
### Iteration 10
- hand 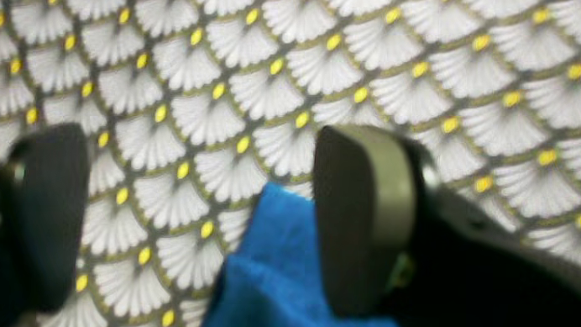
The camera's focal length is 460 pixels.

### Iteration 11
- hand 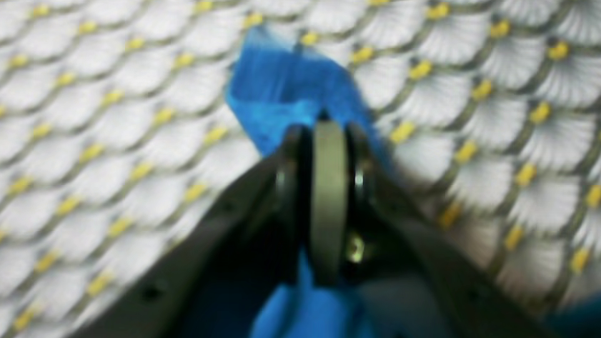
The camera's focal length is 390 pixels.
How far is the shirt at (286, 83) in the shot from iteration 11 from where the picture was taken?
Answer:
160 mm.
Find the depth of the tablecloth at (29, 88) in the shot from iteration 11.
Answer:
I'd estimate 185 mm.
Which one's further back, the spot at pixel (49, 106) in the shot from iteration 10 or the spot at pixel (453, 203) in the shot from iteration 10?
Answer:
The spot at pixel (49, 106) in the shot from iteration 10, by depth.
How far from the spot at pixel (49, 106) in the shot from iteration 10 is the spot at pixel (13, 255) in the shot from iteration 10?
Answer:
I get 142 mm.
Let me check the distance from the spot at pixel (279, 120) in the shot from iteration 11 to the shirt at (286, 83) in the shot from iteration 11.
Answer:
I'd say 17 mm.
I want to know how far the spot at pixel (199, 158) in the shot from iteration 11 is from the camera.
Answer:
171 mm or so.
